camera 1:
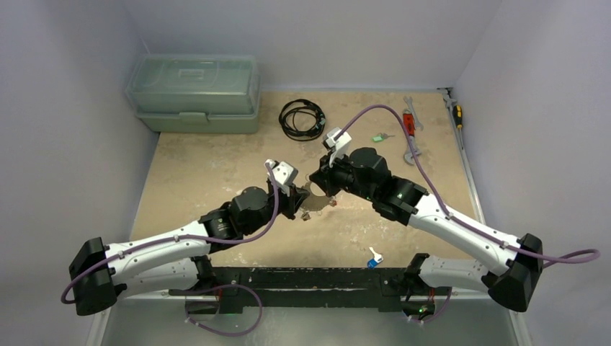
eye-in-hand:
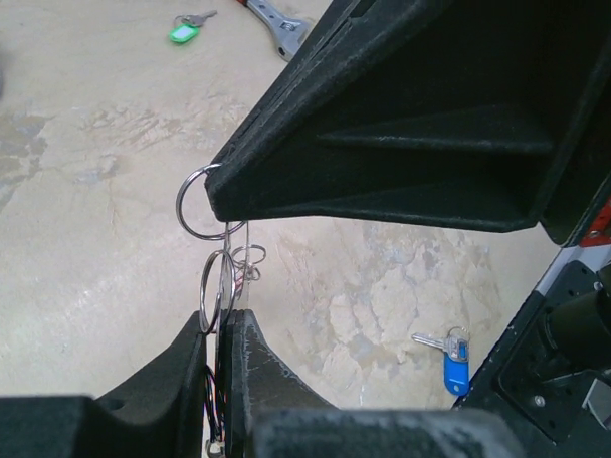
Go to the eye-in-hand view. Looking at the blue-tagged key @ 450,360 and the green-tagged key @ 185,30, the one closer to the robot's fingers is the blue-tagged key.
